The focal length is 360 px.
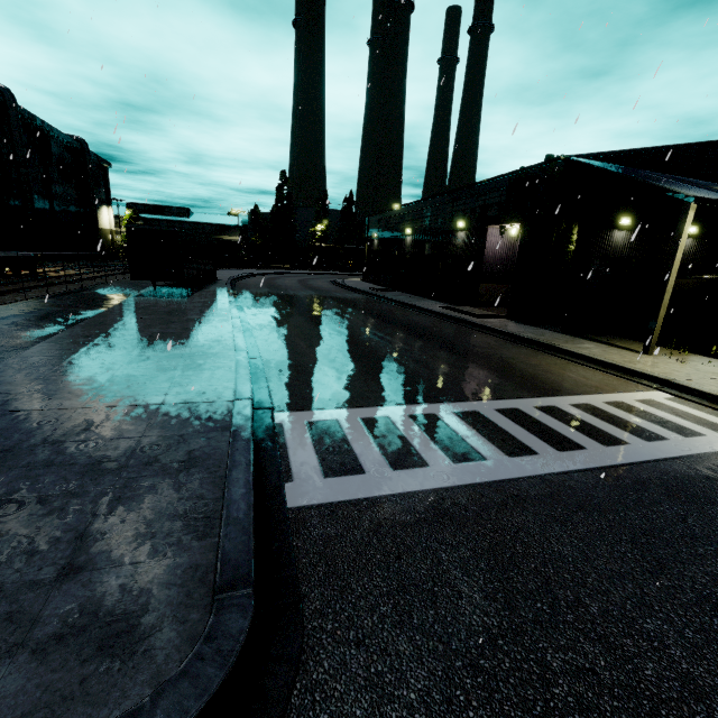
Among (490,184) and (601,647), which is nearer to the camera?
(601,647)

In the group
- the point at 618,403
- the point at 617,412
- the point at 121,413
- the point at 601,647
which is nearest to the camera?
the point at 601,647

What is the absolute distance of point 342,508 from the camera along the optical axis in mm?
4527

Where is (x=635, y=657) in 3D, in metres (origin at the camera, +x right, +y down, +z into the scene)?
(2.30, 2.49, 2.99)

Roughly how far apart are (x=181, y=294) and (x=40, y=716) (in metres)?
22.3

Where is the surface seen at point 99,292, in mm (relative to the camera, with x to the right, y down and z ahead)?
(-16526, -4248, 22844)

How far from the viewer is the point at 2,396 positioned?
6406 mm

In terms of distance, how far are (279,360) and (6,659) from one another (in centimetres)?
836

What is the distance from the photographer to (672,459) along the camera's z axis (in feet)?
20.7

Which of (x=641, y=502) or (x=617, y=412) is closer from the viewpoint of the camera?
(x=641, y=502)

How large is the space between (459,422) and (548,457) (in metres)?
1.69

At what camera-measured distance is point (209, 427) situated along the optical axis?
19.0ft

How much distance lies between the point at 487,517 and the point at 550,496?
1.19 meters

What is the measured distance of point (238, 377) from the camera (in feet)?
26.5

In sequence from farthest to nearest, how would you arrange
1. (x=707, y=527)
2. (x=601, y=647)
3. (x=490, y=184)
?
(x=490, y=184)
(x=707, y=527)
(x=601, y=647)

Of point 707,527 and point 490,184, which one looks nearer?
point 707,527

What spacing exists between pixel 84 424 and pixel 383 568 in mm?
5081

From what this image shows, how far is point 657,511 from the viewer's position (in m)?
4.89

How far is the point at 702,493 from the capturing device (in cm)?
538

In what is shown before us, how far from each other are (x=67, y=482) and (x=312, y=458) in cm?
305

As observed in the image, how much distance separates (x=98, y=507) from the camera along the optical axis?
3900 millimetres

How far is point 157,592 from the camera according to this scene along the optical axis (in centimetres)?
299

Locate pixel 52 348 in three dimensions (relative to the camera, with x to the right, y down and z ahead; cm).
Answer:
(-804, -28, 941)
